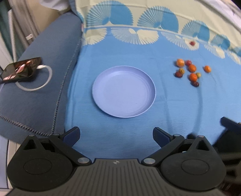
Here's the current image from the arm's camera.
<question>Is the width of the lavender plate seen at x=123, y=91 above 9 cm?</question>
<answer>yes</answer>
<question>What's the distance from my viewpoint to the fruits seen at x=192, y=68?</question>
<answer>39.5 cm</answer>
